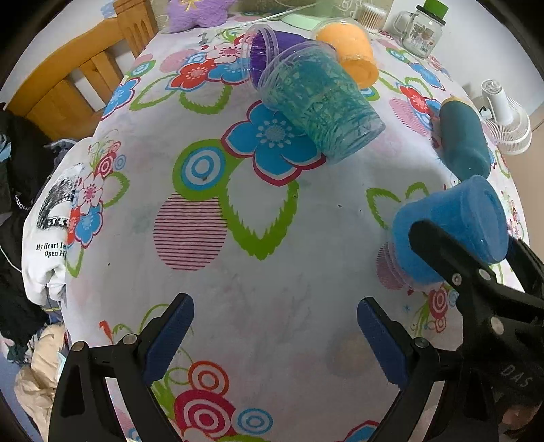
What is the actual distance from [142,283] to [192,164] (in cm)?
10.0

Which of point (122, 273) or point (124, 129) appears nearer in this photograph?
point (122, 273)

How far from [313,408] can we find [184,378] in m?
0.098

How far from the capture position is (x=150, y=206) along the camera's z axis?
0.143 metres

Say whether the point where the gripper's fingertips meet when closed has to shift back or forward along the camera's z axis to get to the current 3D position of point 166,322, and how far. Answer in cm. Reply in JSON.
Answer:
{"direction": "back", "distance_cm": 5.0}

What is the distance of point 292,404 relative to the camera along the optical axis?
0.115 metres

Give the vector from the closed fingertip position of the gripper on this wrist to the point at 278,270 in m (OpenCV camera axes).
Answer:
(0.003, -0.013, 0.007)

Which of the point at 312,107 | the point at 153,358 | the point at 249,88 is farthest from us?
the point at 249,88

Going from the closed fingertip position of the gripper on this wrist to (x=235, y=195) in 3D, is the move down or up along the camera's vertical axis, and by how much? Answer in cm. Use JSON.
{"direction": "up", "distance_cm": 6.5}

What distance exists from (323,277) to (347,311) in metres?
0.031

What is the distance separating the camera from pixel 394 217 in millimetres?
150

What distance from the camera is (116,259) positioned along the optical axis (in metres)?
0.132

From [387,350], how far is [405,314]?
0.271 ft

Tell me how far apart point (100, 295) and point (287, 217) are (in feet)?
0.548

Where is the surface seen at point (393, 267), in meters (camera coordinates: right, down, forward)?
(0.092, 0.023, 0.141)

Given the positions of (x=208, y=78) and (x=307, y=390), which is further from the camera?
(x=208, y=78)

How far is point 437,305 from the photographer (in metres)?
0.135

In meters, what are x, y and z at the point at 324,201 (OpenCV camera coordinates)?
(0.037, -0.026, 0.150)

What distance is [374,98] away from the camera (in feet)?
0.603

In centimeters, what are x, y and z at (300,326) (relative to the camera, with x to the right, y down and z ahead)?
(1.7, 6.0, 13.0)

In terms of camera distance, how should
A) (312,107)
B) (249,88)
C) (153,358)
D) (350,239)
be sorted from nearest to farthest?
(153,358)
(312,107)
(350,239)
(249,88)

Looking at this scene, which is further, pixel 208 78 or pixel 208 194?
pixel 208 78

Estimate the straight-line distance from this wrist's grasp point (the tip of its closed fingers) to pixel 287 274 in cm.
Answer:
1.5

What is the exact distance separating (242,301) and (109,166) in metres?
0.181

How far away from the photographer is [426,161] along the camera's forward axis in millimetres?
167

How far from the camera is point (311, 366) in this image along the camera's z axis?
0.123m

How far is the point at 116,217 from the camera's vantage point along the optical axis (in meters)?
0.140
